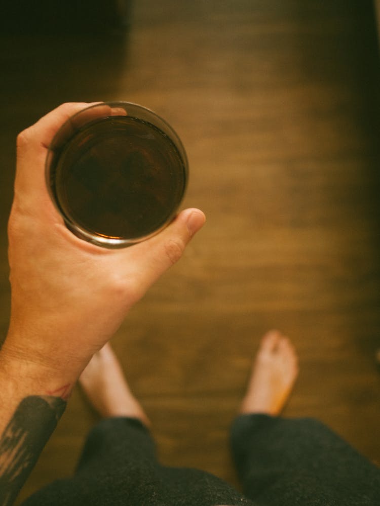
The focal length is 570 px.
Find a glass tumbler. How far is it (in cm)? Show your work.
Location: (116, 173)
Opposite edges: (112, 102), (120, 246)
Size in the image = sqrt((120 - 112)^2 + (246 - 102)^2) = 144 px
Actual size: about 8.5 cm
Depth = focal length * actual size / size in the image = 570 * 8.5 / 144 = 33.6 cm
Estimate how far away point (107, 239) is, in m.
0.338
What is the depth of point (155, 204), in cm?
33.7
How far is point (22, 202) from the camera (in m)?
0.359
